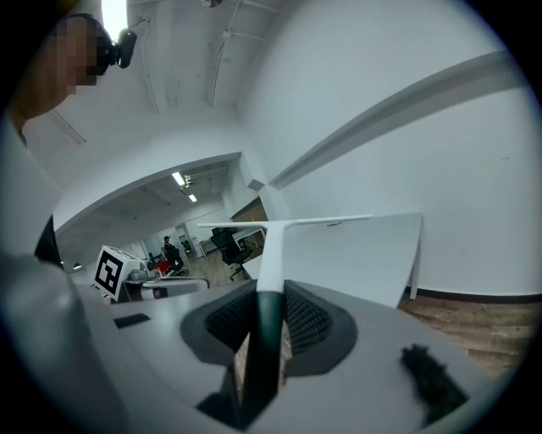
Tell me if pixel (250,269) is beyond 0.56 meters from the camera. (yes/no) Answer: yes
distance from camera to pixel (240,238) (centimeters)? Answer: 297.5
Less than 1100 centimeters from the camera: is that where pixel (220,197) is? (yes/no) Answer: yes
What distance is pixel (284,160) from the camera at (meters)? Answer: 1.373
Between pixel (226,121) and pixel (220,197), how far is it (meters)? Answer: 4.420
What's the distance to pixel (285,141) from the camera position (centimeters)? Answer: 124.2
